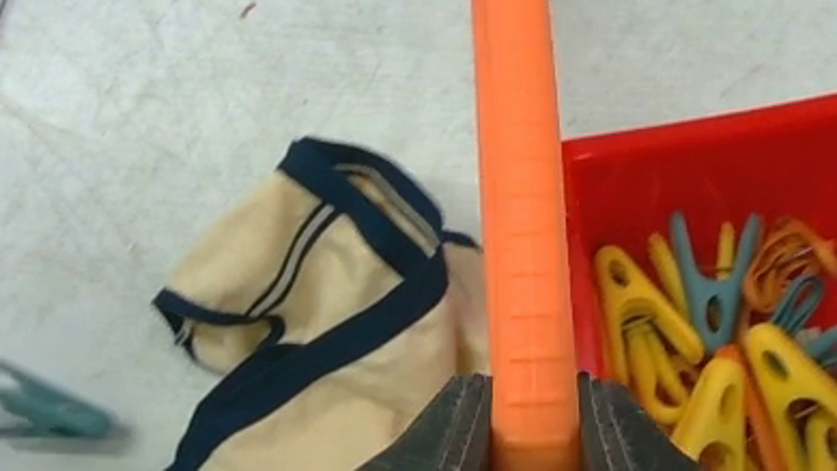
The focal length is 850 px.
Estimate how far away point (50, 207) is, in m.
0.41
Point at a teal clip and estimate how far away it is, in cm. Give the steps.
Location: (50, 411)
Endpoints: (25, 436), (51, 385)
Span in pixels = sqrt((51 - 25)^2 + (436 - 385)^2) = 57 px
Real span ≈ 2.4 cm
Depth = focal length * real span / span in pixels = 850 * 2.4 / 57 = 35.8 cm
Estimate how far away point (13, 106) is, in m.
0.44
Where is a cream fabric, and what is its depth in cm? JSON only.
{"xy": [332, 302], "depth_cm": 32.9}
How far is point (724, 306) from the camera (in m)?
0.31
